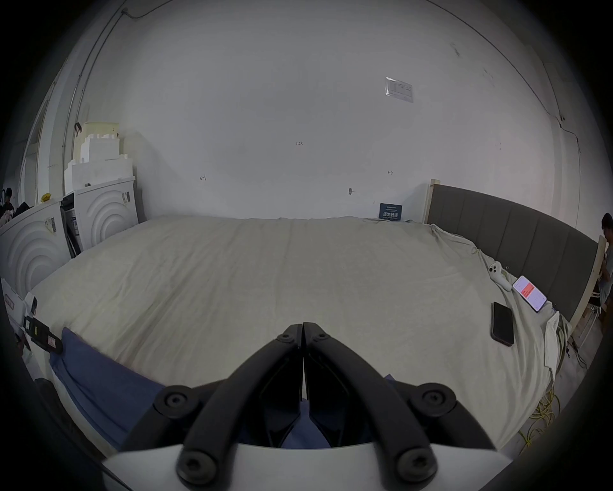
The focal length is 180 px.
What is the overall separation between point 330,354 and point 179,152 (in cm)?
142.8

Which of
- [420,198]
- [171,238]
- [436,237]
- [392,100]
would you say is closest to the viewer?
[171,238]

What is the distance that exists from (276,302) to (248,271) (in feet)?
0.485

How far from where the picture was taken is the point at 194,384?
0.181 metres

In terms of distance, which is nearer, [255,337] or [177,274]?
[255,337]

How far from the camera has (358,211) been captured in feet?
3.823

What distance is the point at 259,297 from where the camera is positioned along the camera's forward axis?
38.4cm

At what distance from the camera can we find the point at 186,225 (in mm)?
859

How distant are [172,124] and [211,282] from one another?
4.154 feet

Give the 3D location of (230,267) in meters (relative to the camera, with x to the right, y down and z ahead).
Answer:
(-0.216, 0.062, 0.489)

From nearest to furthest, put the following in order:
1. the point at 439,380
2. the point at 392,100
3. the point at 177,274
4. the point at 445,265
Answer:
1. the point at 439,380
2. the point at 177,274
3. the point at 445,265
4. the point at 392,100

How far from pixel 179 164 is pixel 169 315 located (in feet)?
3.802

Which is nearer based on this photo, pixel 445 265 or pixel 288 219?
pixel 445 265

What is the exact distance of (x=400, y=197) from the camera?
3.732 ft

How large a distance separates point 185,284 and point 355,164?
3.583 feet

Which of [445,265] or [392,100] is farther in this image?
[392,100]

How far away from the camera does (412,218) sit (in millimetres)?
1194

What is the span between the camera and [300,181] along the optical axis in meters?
1.080

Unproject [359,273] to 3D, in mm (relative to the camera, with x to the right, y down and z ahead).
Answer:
(148, 76, 496)

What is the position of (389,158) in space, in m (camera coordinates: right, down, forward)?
(0.553, -0.581, 1.037)

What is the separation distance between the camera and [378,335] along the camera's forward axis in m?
0.296

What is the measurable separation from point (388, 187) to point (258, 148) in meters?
0.883

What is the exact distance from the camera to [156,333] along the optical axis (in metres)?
0.241
